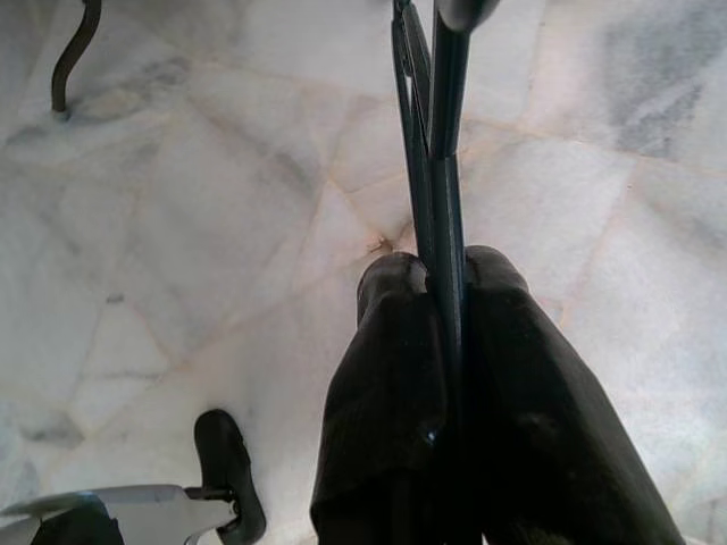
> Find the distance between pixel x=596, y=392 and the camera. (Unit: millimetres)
61
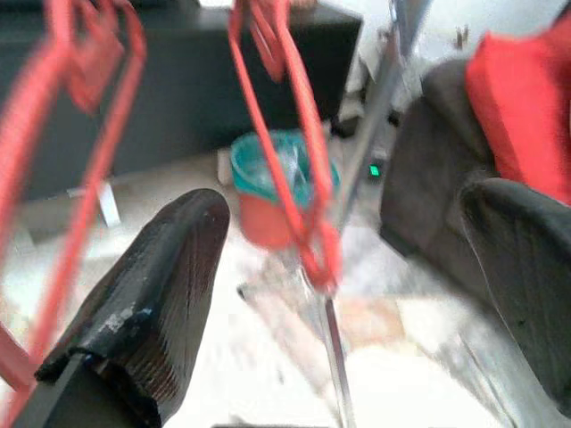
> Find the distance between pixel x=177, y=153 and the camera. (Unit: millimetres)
892
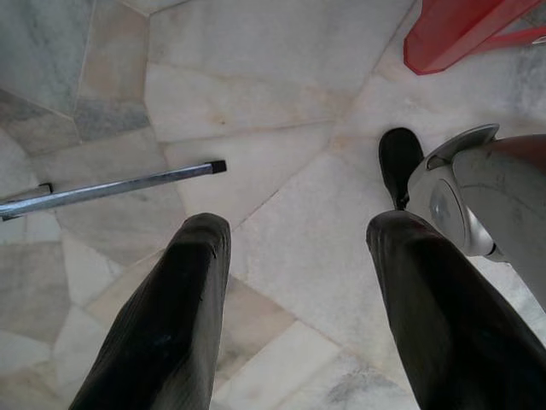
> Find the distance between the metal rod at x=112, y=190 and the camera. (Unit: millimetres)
517
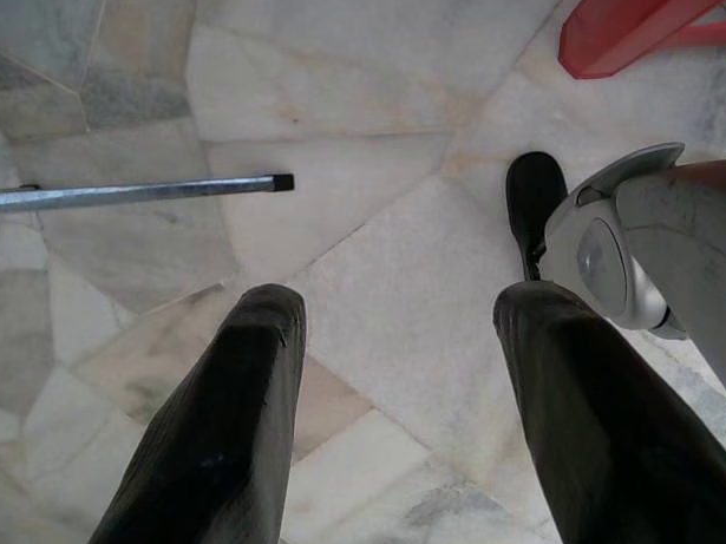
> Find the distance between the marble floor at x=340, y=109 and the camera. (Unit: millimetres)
618
